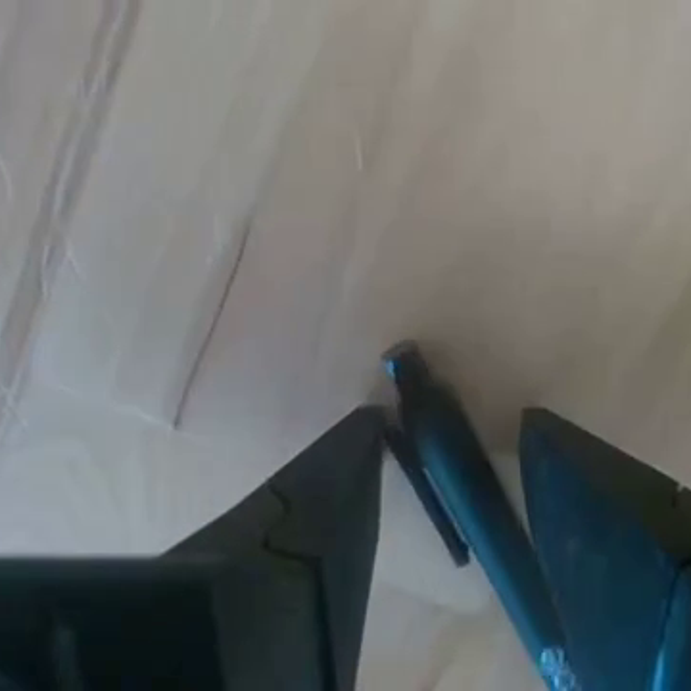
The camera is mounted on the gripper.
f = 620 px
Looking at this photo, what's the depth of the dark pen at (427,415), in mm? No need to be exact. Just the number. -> 97
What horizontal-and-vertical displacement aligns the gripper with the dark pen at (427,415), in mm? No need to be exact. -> left 6 / up 11
